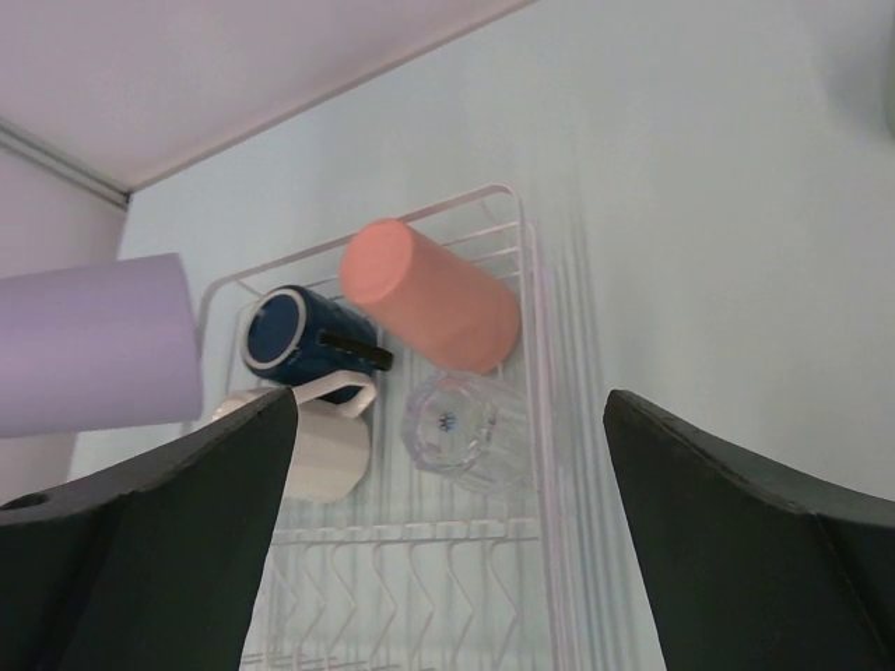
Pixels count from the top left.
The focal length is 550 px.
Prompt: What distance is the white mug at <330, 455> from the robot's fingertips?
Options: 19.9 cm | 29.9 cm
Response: 29.9 cm

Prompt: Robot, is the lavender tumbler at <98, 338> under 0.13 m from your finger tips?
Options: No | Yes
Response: No

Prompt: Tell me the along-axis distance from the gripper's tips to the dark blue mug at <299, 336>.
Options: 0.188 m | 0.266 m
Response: 0.188 m

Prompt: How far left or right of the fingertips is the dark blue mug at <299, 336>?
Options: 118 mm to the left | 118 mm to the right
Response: 118 mm to the left

